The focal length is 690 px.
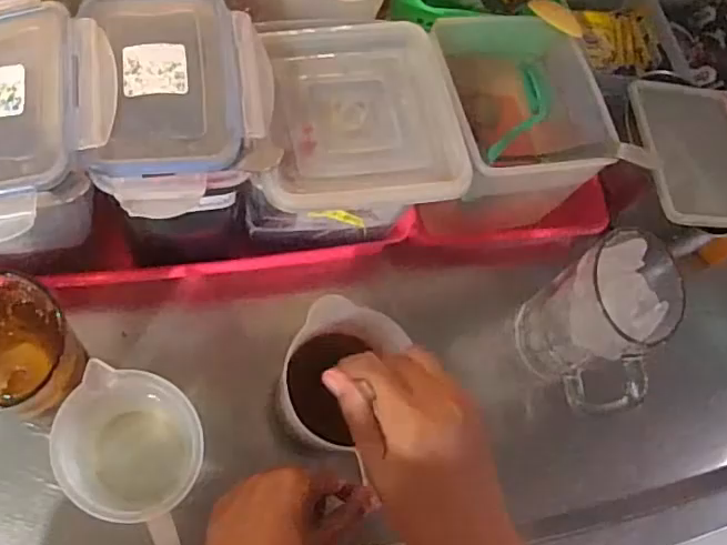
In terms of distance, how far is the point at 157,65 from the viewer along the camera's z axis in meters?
0.402

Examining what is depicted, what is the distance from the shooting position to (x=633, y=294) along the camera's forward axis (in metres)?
0.485

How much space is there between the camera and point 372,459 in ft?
1.215

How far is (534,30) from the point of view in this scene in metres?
0.568

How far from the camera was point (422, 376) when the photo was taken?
377mm

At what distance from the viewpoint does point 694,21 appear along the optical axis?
0.714 meters

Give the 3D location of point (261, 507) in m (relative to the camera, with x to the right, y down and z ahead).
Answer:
(-0.056, 0.140, 0.390)

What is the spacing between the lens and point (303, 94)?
0.466 m

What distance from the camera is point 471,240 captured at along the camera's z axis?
0.573 metres

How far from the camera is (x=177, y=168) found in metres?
0.387
